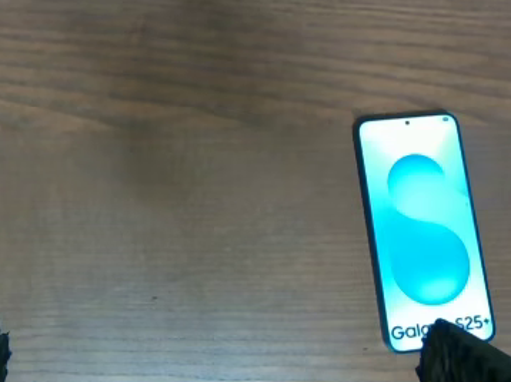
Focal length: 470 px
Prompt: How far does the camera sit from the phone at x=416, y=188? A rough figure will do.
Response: 32 cm

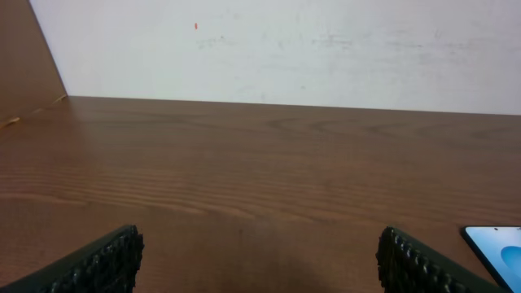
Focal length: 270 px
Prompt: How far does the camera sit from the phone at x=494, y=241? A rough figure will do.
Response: 28 cm

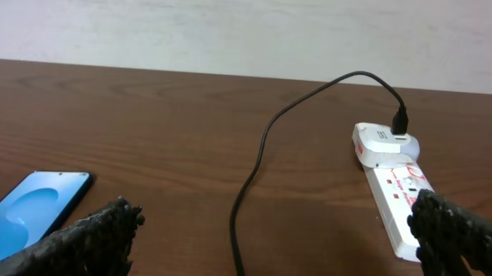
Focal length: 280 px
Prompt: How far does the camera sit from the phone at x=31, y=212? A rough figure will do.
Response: 28 cm

